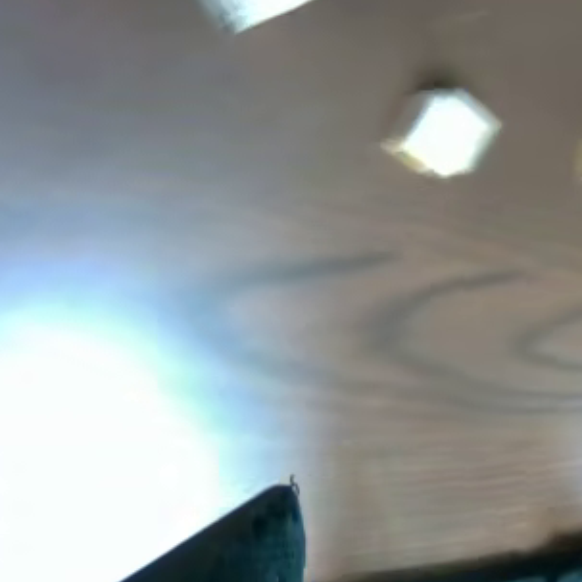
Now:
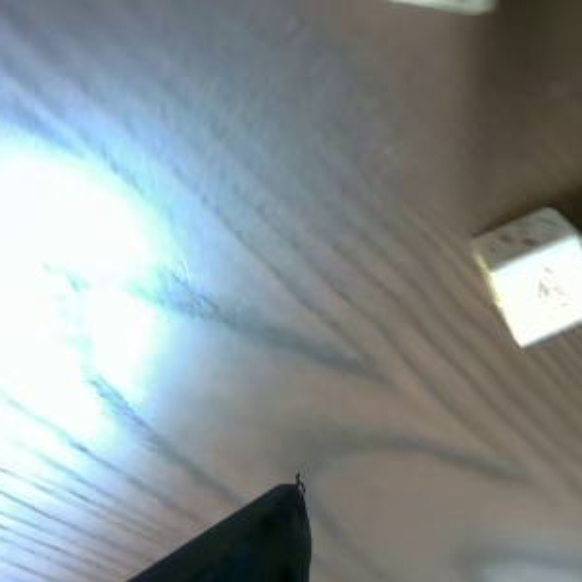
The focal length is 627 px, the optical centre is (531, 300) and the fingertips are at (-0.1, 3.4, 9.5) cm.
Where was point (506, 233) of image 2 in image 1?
[398, 122]
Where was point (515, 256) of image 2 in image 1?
[410, 129]
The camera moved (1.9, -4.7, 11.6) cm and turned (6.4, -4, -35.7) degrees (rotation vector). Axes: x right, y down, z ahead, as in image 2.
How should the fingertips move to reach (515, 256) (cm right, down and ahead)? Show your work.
Same point in image 1: (410, 129)
Lens distortion: small
Without the rotation = (410, 129) rotated by (-6.4, 4, 35.7) degrees = (552, 175)
Parallax in y = 175 - 256 = -81 px
Pixels from centre = 175 - 300 = -125 px
Depth = (focal length * move down - pixels from centre * move ahead) / parallax = (627 * (-4.7) - (-125) * 11.6) / (-81) = (-2946.9 - (-1450)) / (-81) = -1496.9 / (-81) = 18.5 cm
Right of the camera = (x - centre x) * depth / focal length = (515 - 531) * 18.5 / 627 = -0.5 cm
Down from the camera = (y - centre y) * depth / focal length = (256 - 300) * 18.5 / 627 = -1.3 cm
Offset = (right, down, depth) - fingertips = (-0.5, -1.3, 18.5) - (-0.1, 3.4, 9.5) = (-0.4, -4.7, 9.0) cm
Between the fingers? no
